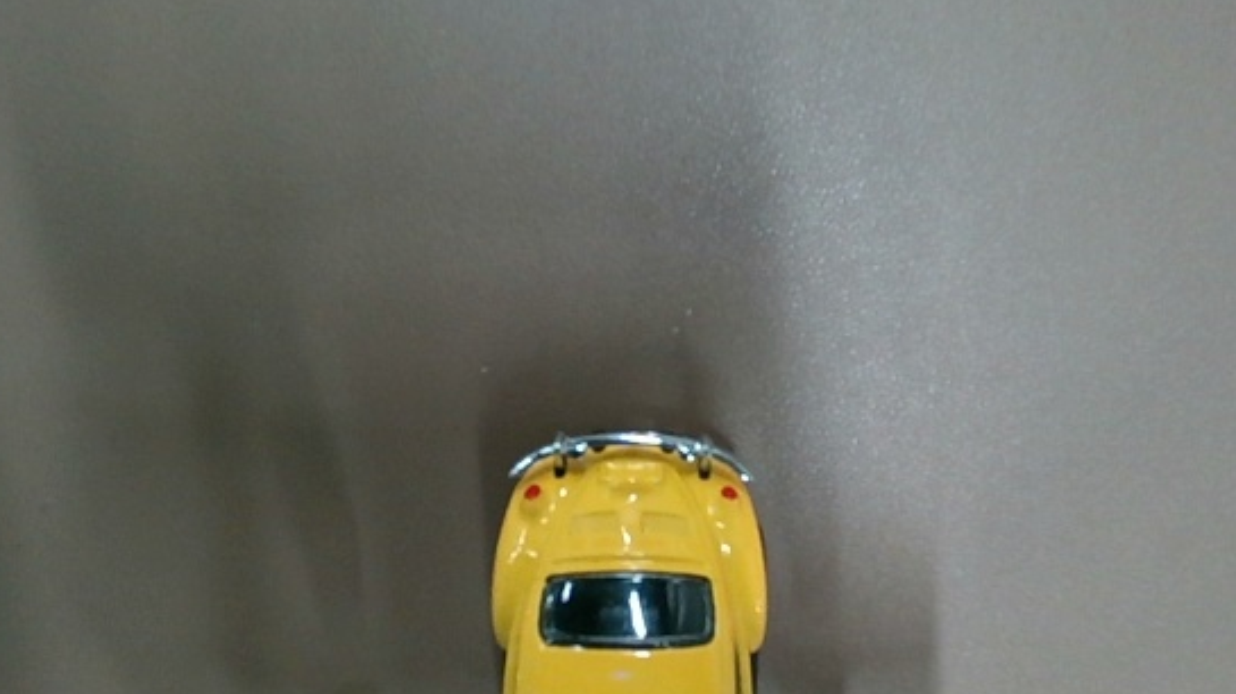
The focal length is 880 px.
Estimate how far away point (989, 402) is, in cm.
15.3
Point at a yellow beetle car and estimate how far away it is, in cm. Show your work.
Position in the image: (631, 559)
Edge pixels: (504, 682), (754, 682)
Span in the image = 754 - 504 = 250 px
True span: about 3.7 cm
Depth = focal length * true span / span in the image = 880 * 3.7 / 250 = 13.0 cm
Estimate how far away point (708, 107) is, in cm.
14.5
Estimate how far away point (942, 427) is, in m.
0.154
